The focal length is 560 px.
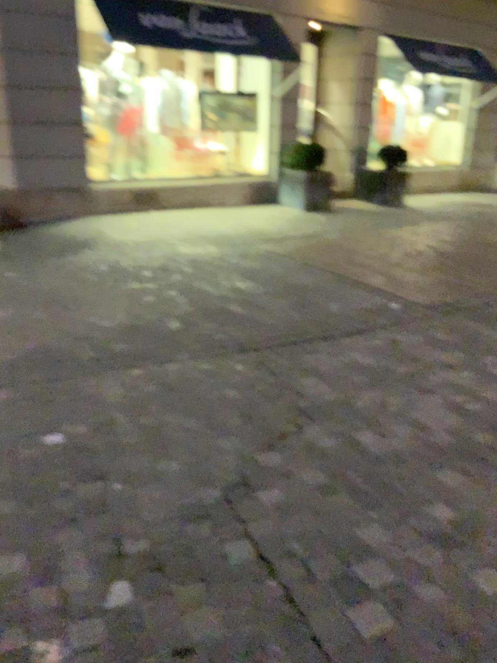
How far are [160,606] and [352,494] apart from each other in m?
0.83

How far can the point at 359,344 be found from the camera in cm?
356

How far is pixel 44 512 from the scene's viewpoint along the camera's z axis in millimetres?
1936

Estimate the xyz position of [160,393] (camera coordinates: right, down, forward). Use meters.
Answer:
(-0.44, 0.35, 2.82)

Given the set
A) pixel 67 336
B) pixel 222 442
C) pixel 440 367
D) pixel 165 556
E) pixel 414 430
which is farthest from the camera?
pixel 67 336

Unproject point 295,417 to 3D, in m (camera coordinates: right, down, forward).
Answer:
(0.23, 0.44, 2.65)

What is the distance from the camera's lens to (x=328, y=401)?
281cm

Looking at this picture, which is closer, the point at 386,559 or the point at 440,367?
the point at 386,559

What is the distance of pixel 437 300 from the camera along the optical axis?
14.8 ft

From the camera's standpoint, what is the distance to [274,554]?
1784 mm

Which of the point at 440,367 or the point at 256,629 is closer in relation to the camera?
the point at 256,629

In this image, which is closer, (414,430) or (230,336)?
(414,430)

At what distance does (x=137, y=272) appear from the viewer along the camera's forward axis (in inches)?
193

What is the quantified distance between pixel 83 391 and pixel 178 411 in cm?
54

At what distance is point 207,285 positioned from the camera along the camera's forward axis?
4.66 metres

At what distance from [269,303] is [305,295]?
38 centimetres

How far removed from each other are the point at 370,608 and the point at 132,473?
101 cm

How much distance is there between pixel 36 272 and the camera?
4.78 m

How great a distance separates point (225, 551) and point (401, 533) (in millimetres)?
596

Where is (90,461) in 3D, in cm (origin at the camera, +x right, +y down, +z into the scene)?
(-63, 55, 224)

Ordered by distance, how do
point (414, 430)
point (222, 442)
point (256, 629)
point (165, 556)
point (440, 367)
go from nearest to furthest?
point (256, 629) < point (165, 556) < point (222, 442) < point (414, 430) < point (440, 367)

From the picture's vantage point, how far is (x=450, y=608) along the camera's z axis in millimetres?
1588

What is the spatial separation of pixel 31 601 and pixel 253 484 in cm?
85
